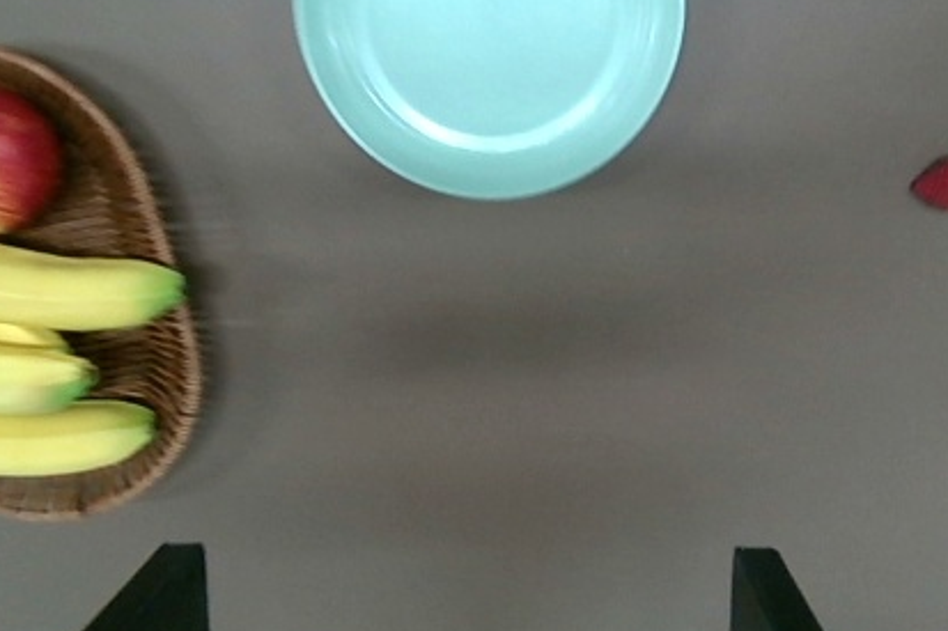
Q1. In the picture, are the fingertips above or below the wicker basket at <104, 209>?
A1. below

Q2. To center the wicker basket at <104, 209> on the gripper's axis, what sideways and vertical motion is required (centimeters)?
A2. left 22.3, up 4.5

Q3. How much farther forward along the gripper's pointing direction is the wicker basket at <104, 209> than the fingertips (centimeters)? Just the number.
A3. 32.7

